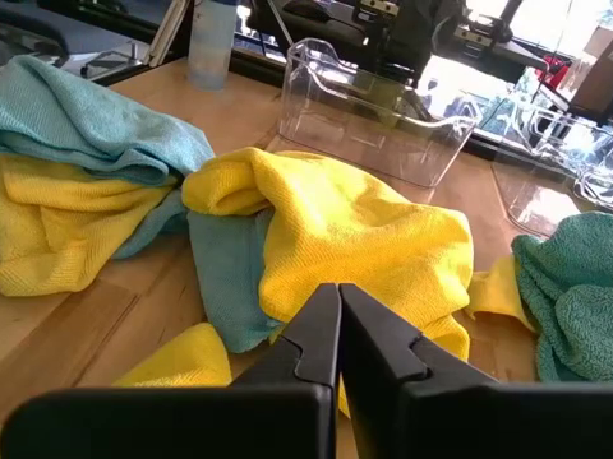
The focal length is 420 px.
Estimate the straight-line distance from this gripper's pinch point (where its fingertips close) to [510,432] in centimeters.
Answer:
7.4

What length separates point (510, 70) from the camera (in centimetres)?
51.2

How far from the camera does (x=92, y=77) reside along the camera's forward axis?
549mm

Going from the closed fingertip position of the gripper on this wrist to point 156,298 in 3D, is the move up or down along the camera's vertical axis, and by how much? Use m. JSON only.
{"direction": "down", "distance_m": 0.028}

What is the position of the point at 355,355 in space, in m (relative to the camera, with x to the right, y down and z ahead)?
(0.010, 0.025, 0.083)

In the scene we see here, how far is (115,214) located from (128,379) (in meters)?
0.143

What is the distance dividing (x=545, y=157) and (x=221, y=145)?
577 millimetres

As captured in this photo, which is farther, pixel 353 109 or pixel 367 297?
pixel 353 109

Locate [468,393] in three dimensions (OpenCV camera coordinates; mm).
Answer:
(16, 16, 41)

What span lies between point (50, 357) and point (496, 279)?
0.344 metres

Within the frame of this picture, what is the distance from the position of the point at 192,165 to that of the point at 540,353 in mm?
326

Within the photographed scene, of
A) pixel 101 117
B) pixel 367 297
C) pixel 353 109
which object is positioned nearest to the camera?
pixel 367 297

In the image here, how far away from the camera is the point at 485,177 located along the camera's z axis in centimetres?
65.3

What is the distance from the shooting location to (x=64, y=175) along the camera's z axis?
300mm

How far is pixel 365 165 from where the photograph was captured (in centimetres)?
55.7

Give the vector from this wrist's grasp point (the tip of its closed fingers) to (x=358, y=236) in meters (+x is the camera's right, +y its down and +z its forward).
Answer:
(0.023, -0.014, 0.151)

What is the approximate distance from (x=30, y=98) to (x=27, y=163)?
54 mm

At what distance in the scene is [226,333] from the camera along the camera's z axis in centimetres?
25.1

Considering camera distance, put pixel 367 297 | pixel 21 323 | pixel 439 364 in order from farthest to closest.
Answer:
pixel 21 323, pixel 367 297, pixel 439 364

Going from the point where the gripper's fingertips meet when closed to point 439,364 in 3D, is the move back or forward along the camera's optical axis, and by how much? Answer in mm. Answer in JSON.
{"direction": "back", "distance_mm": 45}

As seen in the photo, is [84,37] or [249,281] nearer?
[249,281]

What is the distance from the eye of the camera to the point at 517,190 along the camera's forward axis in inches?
25.19

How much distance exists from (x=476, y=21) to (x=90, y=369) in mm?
542

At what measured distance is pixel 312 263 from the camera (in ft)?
0.795

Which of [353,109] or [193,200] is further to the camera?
[353,109]

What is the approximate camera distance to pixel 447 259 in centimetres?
27.2

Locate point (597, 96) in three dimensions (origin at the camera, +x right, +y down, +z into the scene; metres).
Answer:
(1.485, -0.683, 2.103)
